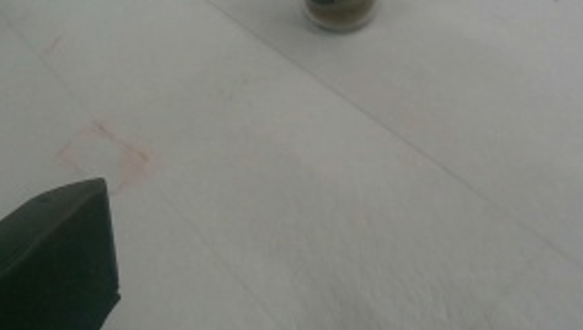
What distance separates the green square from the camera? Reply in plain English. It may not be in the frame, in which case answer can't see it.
can't see it
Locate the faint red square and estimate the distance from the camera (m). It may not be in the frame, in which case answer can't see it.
(103,153), 0.242 m
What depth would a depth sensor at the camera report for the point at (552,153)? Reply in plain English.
The point at (552,153) lies at roughly 0.202 m from the camera.
